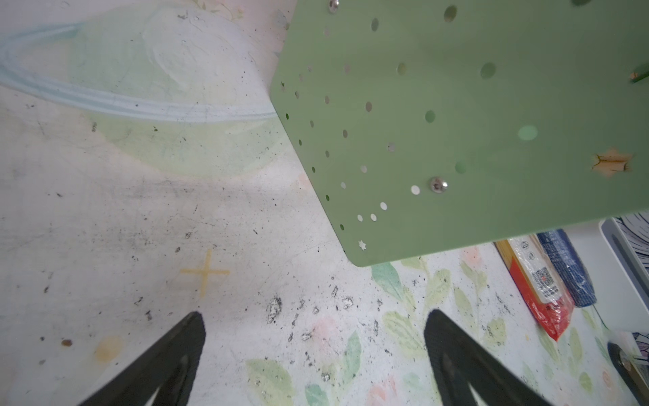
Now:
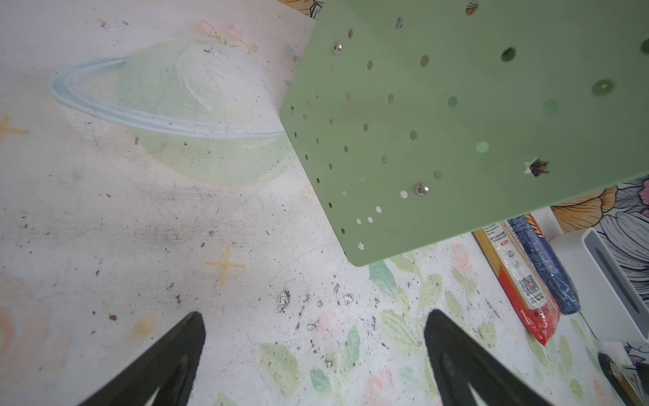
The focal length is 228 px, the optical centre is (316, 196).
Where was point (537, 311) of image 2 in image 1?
[550, 304]
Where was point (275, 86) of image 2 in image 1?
[264, 59]
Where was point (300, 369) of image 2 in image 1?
[293, 385]
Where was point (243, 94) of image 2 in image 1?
[225, 69]
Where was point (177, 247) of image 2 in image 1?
[147, 253]
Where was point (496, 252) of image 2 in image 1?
[508, 243]
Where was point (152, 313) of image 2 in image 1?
[117, 333]
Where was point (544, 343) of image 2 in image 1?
[555, 338]
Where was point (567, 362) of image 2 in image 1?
[577, 355]
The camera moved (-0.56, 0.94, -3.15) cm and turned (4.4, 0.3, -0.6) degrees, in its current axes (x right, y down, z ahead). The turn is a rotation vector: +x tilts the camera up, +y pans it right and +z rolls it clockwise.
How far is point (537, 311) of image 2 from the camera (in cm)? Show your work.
In image 1: (550, 304)
Lens distortion: small, but non-square pixels can throw off triangulation
Depth ~ 33.9 cm
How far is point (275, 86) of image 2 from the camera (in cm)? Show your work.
In image 1: (264, 59)
Lens distortion: small, but non-square pixels can throw off triangulation
Depth ~ 31.4 cm
